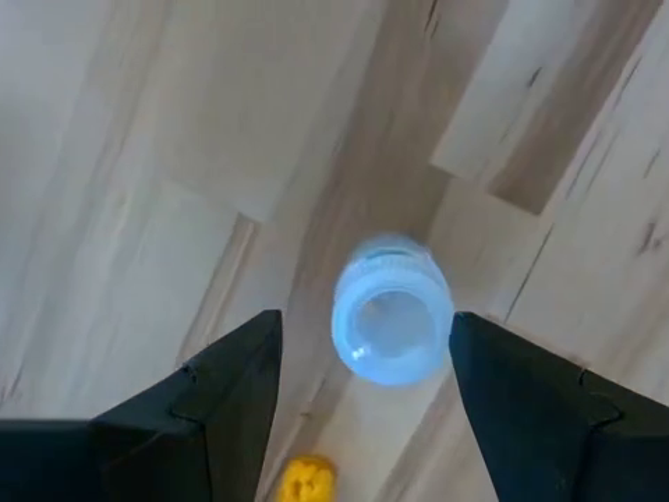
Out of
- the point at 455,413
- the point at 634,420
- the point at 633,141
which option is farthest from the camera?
the point at 455,413

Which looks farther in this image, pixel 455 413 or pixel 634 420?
pixel 455 413

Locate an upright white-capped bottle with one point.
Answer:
(390, 310)

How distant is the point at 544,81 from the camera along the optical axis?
152 mm

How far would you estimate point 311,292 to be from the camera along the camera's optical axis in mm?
173

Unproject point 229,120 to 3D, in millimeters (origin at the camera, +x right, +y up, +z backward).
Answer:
(-39, 48, -166)

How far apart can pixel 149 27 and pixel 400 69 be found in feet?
0.302

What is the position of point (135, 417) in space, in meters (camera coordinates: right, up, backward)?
(-0.026, -0.021, -0.058)

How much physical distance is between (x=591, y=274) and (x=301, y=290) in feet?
0.346

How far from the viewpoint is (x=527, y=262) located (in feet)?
0.532

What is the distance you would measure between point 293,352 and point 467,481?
3.43 inches

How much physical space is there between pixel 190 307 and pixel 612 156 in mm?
164

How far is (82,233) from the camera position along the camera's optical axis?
180 mm

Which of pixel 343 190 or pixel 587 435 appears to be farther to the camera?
pixel 343 190

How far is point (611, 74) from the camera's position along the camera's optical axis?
0.489ft

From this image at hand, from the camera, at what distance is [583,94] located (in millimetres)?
151

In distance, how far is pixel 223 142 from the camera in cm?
16.7

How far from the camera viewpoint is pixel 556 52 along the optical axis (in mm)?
150
